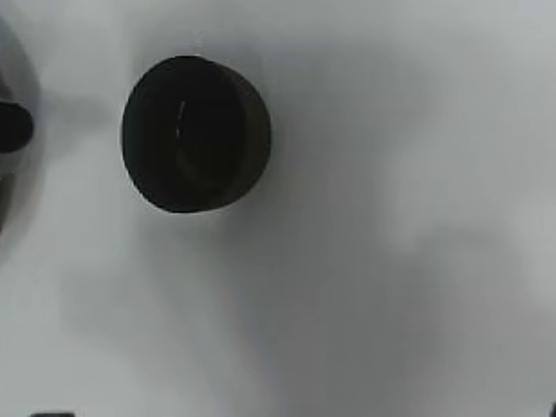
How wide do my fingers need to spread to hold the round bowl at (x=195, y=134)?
1.9 in

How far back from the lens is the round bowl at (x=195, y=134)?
11.9 in

